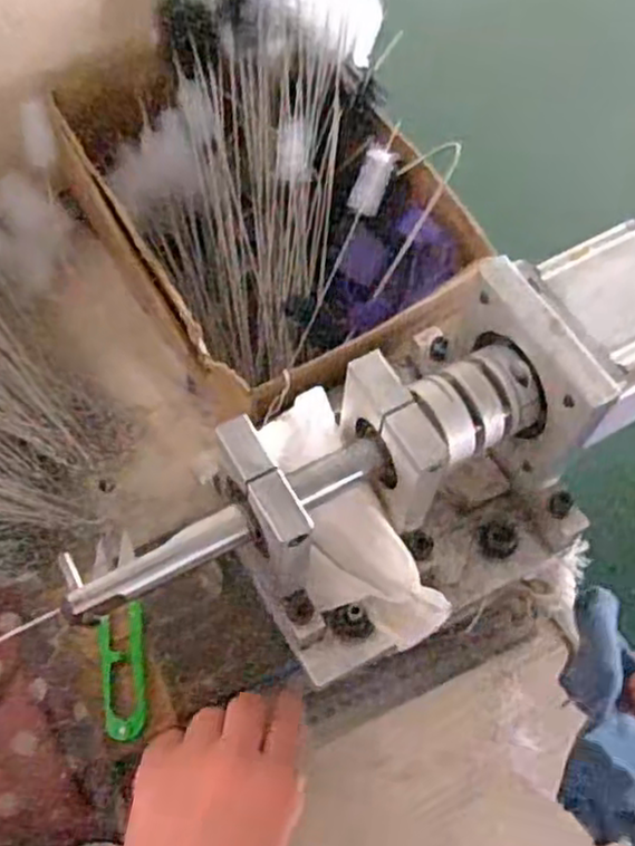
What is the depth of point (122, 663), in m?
0.414
